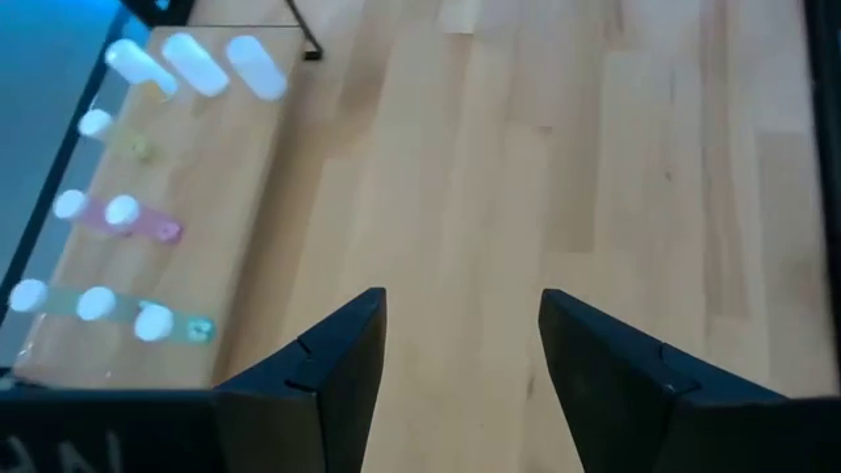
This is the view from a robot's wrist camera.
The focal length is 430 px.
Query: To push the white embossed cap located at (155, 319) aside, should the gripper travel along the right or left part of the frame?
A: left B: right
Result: A
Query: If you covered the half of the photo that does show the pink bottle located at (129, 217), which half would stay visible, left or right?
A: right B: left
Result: A
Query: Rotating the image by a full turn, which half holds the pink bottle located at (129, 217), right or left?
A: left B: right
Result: A
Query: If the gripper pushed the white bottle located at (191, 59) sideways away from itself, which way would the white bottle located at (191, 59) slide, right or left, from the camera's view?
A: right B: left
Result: B
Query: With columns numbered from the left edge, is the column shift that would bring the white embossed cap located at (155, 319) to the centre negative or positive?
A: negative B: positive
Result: B
